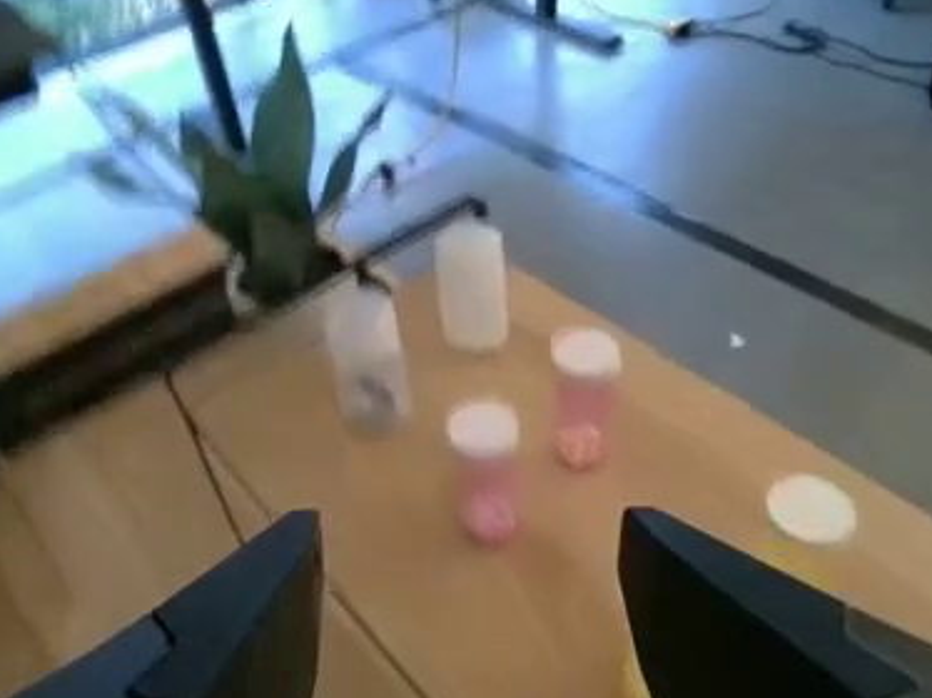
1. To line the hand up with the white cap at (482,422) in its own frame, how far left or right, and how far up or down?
Right by 1.7 cm / down by 5.5 cm.
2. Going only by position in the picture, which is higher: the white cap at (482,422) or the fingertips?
The white cap at (482,422).
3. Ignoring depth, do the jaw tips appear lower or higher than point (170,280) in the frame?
Lower.
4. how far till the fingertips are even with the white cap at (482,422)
18.0 cm.
